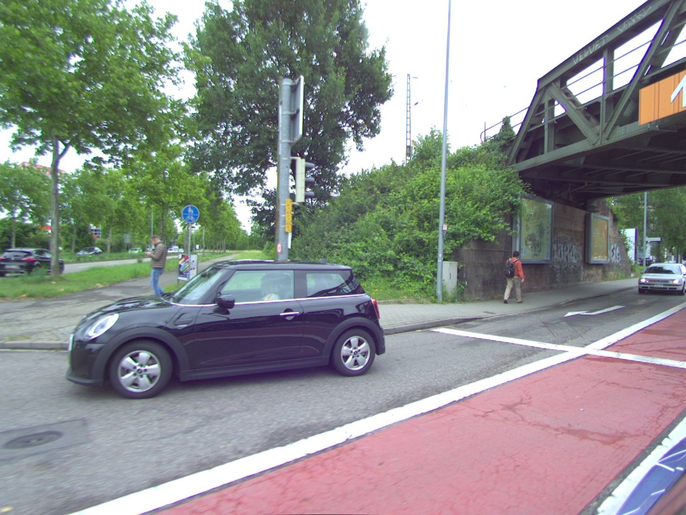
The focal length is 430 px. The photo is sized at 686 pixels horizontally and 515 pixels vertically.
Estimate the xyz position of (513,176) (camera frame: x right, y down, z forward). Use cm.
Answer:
(708, -326, 1797)

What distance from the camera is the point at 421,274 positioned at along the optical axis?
1461cm

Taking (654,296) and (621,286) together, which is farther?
(621,286)

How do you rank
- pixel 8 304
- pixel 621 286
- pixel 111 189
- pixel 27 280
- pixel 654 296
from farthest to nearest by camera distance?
1. pixel 111 189
2. pixel 621 286
3. pixel 654 296
4. pixel 27 280
5. pixel 8 304

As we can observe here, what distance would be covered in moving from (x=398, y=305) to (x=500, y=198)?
724 centimetres

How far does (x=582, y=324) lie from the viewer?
10.1 m

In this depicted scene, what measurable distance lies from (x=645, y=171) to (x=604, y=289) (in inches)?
237

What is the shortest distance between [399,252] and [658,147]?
369 inches

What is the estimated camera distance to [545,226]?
19.1 meters

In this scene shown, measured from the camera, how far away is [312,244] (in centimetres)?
1658

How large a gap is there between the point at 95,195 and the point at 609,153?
61200mm

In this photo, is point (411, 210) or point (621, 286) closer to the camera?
point (411, 210)

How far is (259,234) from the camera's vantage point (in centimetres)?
2561

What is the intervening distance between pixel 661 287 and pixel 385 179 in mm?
13669

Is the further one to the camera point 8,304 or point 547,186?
point 547,186

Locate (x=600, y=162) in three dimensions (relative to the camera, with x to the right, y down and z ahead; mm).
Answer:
(10416, -3685, 17578)

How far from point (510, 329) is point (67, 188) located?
64.5 meters

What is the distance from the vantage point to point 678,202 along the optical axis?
147ft

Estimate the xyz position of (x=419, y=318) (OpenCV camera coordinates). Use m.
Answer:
(1.74, 1.33, 9.73)

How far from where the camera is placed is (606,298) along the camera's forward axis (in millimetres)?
17366

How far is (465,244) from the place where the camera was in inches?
595

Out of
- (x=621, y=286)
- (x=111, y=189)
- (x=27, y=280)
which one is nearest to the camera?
(x=27, y=280)

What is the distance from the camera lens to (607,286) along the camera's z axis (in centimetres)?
2214
